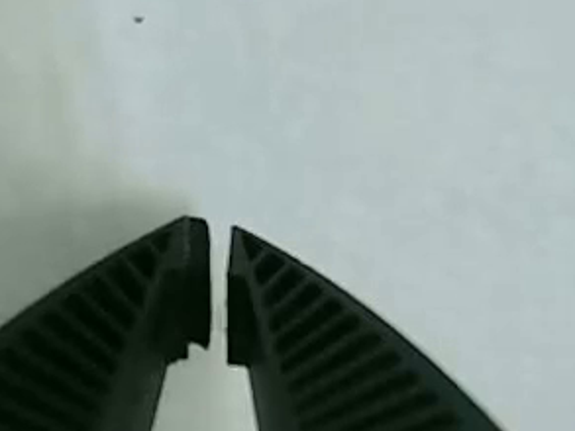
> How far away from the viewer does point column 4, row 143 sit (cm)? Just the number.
12.1
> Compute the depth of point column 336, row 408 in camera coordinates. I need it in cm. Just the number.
9.6
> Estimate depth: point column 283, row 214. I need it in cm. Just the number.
13.3
